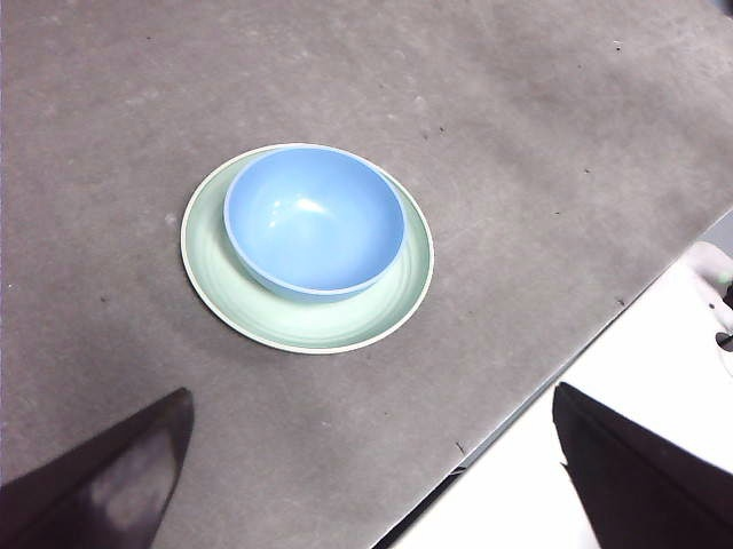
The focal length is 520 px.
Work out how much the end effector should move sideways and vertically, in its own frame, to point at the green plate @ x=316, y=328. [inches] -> 1.8 in to the left, then 4.2 in down
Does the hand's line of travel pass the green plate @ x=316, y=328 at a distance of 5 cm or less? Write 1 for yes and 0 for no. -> 0
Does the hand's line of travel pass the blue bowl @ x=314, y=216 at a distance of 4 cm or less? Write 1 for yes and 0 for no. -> 0
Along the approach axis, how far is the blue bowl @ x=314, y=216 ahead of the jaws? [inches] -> Around 13.1 in
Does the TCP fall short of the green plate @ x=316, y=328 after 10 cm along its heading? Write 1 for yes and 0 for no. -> 1
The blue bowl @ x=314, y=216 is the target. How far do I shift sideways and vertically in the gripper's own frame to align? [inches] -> 2.1 in to the left, then 1.5 in down
